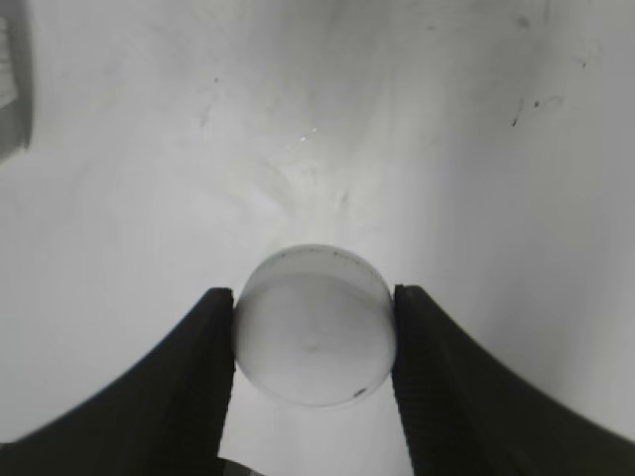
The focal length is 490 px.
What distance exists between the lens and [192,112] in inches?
7.44

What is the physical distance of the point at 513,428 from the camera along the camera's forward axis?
2.55 inches

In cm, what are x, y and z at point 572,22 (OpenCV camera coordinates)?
(8.8, -6.8, 17.0)

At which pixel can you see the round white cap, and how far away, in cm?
[315,338], 11.1 cm

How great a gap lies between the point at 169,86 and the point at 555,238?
168 mm

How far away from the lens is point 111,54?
0.18m

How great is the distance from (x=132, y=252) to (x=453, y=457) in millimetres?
177

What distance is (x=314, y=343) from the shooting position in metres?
0.11

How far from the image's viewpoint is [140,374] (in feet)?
0.27

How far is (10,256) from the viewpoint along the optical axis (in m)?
0.22

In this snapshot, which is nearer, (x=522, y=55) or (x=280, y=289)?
(x=280, y=289)

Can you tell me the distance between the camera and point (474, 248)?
21.0 cm

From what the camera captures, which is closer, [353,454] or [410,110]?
[410,110]

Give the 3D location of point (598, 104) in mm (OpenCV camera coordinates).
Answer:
(103, -43, 181)

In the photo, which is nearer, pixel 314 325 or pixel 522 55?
pixel 314 325

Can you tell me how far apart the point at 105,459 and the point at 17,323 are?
21.7 centimetres

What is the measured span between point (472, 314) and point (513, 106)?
0.10 meters

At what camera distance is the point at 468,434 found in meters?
0.07
